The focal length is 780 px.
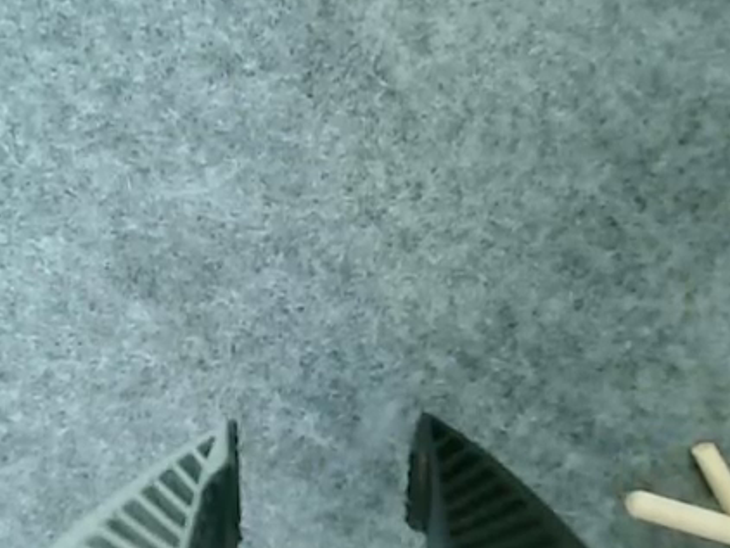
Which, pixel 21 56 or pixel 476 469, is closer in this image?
pixel 476 469

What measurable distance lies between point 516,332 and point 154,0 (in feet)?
0.320

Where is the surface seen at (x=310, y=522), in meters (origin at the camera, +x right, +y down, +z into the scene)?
(-0.011, 0.051, 0.157)

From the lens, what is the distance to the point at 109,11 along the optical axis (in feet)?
0.502

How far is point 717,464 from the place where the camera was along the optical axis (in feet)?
0.540

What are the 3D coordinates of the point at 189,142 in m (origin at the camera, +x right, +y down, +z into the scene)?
(-0.035, -0.026, 0.155)

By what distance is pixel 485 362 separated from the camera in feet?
0.529

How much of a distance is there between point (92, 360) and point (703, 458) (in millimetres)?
126

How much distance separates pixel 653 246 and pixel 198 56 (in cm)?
9.9

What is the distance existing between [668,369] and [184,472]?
10.4 centimetres

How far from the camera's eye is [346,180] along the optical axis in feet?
0.519

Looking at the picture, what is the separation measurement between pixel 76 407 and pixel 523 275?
94 millimetres

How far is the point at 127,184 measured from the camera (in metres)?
0.153

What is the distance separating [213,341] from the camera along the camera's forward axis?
6.08 inches

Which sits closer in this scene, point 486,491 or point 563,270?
point 486,491

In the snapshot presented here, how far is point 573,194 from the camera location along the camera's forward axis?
16.3 centimetres

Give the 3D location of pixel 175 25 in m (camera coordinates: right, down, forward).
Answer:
(-0.037, -0.049, 0.154)

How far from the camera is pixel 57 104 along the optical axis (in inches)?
5.97

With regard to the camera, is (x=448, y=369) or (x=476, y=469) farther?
(x=448, y=369)

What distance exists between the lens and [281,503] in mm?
156

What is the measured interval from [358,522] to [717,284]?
88mm
